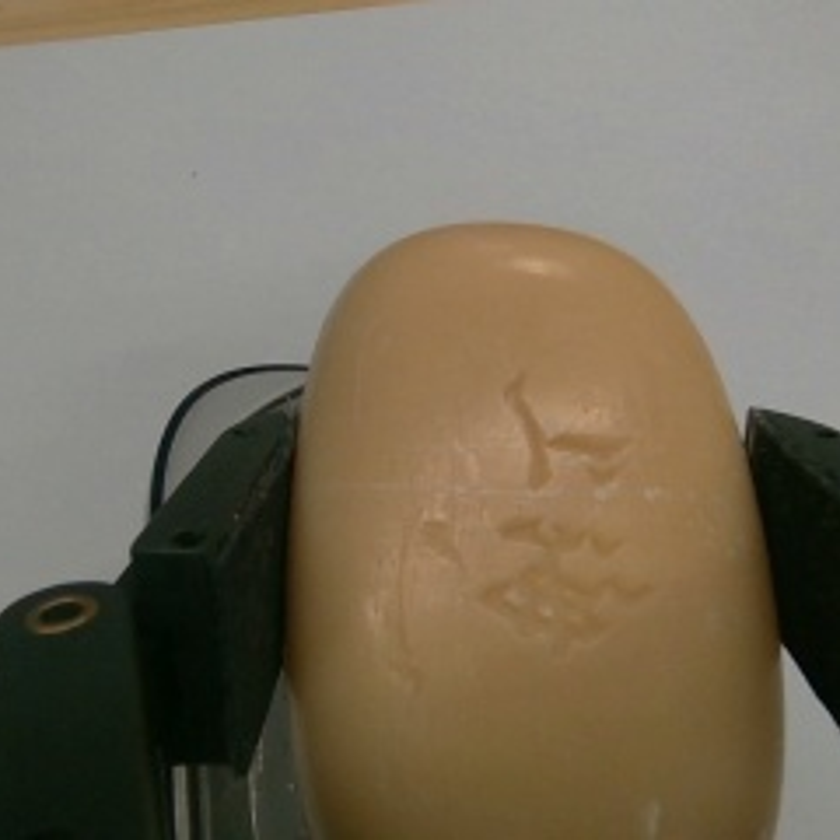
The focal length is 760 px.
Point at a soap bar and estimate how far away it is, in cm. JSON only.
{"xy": [533, 638], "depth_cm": 7.4}
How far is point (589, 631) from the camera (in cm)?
7.4
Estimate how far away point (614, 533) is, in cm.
7.8
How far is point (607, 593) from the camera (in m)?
0.075
